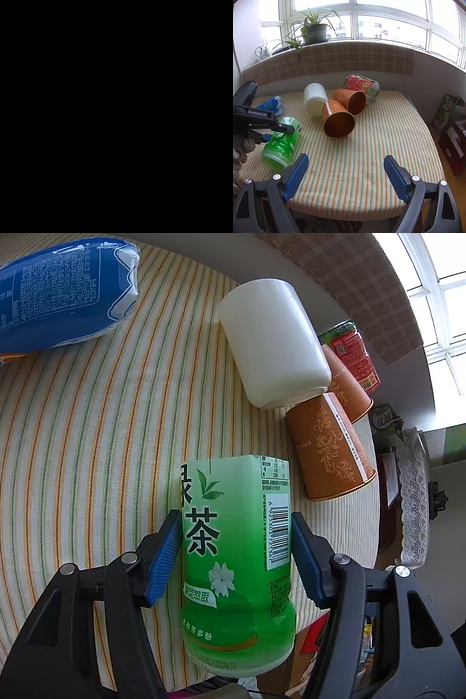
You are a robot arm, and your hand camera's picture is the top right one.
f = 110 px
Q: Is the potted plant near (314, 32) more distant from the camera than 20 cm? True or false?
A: true
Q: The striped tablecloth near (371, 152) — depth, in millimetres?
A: I'd say 226 mm.
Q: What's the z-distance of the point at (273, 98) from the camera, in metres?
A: Maybe 0.297 m.
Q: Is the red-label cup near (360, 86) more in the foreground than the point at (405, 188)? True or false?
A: false
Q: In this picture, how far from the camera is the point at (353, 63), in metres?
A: Maybe 0.425 m.
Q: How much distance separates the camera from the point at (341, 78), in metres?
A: About 0.467 m.
